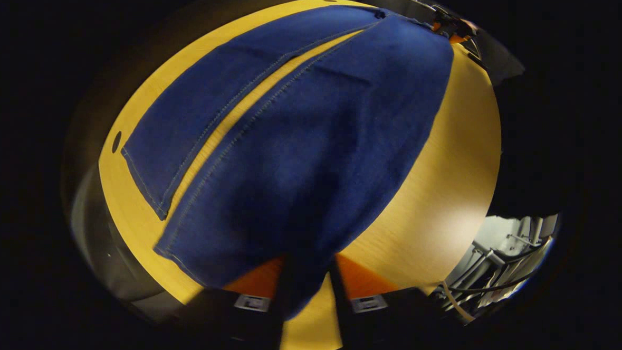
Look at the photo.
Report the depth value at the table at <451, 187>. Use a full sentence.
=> The camera sees the table at <451, 187> at a depth of 13 centimetres.
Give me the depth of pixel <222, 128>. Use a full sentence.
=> Relative to the camera, pixel <222, 128> sits at a depth of 14 centimetres.
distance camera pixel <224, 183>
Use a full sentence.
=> From the lens, pixel <224, 183> is about 13 centimetres away.
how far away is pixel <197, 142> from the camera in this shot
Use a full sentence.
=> The depth of pixel <197, 142> is 14 centimetres.
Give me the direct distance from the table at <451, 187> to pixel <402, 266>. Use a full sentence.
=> The estimated distance from pixel <402, 266> to the table at <451, 187> is 10 centimetres.
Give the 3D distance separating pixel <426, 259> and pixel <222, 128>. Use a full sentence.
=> The segment joining pixel <426, 259> and pixel <222, 128> has a length of 25 centimetres.
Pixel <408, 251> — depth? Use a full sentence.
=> The range from the camera to pixel <408, 251> is 12 centimetres.
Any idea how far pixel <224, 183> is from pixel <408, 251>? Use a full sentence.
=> In the real scene, pixel <224, 183> and pixel <408, 251> are separated by 18 centimetres, point to point.
